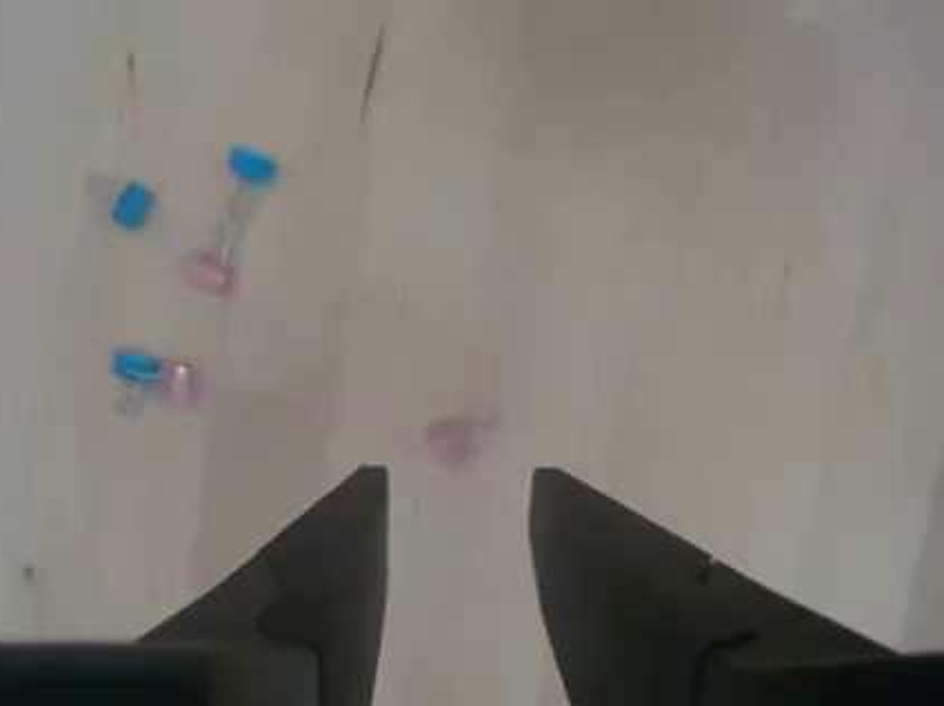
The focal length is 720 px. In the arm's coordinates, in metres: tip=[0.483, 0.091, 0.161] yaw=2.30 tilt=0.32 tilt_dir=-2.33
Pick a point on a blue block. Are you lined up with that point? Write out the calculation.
Blue block: at (134, 203)
Going straight down, the gripper lands at: (432, 436)
Error right in the image ≈ -0.110 m
Error up in the image ≈ 0.086 m
Image right, in the arm's axes = (cos(yaw), sin(yaw)) = (cos(2.30), sin(2.30)) = (-0.666, 0.746)
Image up, in the arm's axes = (-sin(yaw), cos(yaw)) = (-0.746, -0.666)
Move = error right × image right + error up × image up = -0.110 × (-0.666, 0.746) + 0.086 × (-0.746, -0.666) = (0.009, -0.139) m
Goal = tip + move = (0.483, 0.091) + (0.009, -0.139) = (0.492, -0.048) m
Length of the move = √(0.009² + (-0.139)²) = 0.139 m
Lined up (within 0.02 m)? 0.139 ≥ 0.02, so no
